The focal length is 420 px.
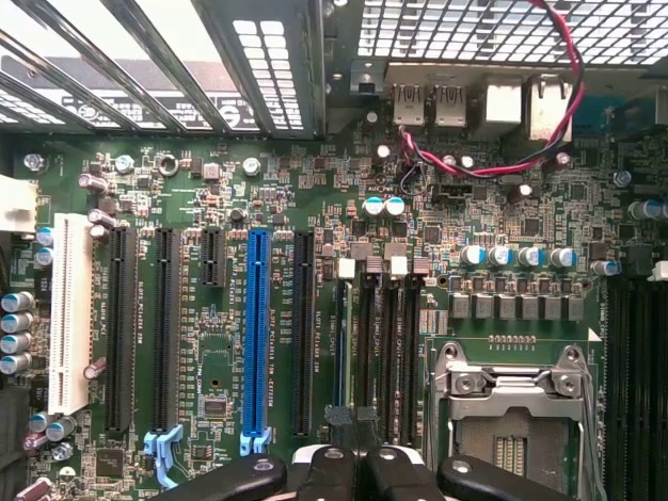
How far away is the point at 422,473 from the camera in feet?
0.29

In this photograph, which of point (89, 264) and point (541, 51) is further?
point (89, 264)

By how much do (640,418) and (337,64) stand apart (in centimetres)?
20.5

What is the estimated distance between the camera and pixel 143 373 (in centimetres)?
19.0

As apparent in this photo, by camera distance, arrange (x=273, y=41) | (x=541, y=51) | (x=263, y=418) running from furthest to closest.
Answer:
(x=263, y=418)
(x=541, y=51)
(x=273, y=41)

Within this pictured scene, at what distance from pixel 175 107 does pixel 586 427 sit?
0.736ft

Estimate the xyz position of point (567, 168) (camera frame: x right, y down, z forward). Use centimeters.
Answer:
(10.9, -3.8, 19.5)

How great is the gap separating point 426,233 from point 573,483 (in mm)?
132

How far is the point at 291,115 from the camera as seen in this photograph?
0.16 metres

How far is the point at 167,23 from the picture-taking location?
0.336 ft

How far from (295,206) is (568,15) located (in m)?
0.12

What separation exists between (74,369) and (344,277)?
124 mm

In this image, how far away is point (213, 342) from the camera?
0.19 metres

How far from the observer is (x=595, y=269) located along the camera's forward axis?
0.630 feet

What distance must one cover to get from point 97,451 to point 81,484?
0.056 ft

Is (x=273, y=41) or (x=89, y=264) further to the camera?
(x=89, y=264)

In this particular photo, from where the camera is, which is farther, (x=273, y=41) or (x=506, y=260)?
(x=506, y=260)

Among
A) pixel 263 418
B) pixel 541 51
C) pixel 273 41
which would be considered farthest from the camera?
pixel 263 418

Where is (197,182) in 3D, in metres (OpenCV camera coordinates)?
(-0.063, -0.031, 0.193)

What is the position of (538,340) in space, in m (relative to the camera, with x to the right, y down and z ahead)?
(0.094, 0.042, 0.192)

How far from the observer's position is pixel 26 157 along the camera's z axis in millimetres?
191

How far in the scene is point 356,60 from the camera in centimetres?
15.9

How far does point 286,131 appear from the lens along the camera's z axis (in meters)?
0.18
